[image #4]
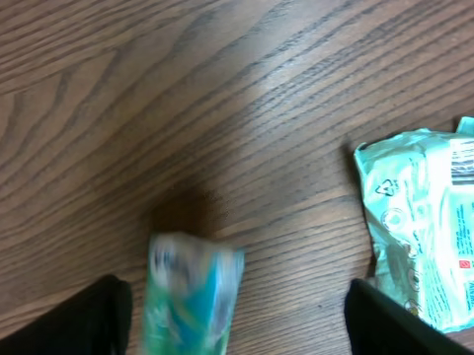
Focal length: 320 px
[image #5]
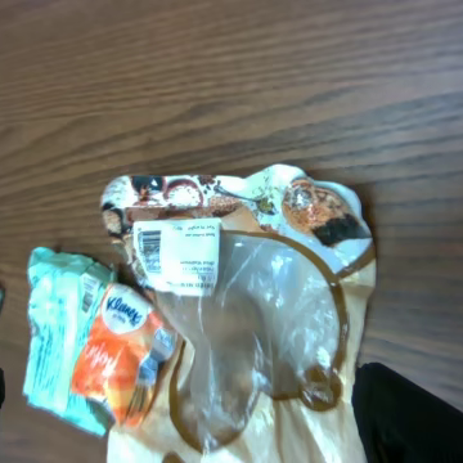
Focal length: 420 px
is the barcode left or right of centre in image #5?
left
